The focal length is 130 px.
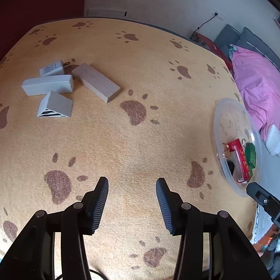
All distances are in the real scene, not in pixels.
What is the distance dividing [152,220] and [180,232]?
116mm

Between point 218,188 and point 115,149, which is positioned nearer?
point 115,149

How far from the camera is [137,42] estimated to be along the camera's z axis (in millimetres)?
271

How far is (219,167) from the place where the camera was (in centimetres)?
22.4

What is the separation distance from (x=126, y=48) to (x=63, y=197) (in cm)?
31.7

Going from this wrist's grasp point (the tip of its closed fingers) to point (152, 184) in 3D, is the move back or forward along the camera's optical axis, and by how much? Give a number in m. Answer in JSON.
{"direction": "forward", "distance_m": 0.051}

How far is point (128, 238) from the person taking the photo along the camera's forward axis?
0.146 meters

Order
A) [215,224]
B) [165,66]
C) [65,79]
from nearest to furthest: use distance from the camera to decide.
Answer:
1. [215,224]
2. [65,79]
3. [165,66]

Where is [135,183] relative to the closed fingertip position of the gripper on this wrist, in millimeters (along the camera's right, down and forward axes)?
(3, 18, 45)

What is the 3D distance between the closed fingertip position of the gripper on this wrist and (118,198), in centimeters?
5.2

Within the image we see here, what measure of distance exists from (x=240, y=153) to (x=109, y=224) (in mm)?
270

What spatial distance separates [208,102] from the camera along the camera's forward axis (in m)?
0.269

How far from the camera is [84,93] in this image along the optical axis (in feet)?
0.628

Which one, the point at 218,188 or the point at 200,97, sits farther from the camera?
the point at 200,97

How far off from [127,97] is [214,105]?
20.5cm

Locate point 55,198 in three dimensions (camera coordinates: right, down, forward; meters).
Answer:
(-0.111, 0.076, 0.136)

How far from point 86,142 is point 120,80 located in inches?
4.91

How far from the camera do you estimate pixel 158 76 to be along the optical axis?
9.65 inches

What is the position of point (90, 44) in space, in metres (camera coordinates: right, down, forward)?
(-0.108, -0.221, 0.232)

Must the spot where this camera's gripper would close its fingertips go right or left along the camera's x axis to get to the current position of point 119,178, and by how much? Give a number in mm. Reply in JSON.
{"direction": "left", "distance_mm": 19}

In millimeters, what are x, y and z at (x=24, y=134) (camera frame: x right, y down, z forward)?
(-174, -10, 145)

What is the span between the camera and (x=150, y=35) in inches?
11.85

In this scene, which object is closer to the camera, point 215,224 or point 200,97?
point 215,224

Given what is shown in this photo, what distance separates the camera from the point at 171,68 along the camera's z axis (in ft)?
0.876

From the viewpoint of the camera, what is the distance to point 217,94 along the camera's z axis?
0.963ft

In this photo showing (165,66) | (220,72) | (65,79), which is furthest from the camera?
(220,72)

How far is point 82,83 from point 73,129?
0.083 m
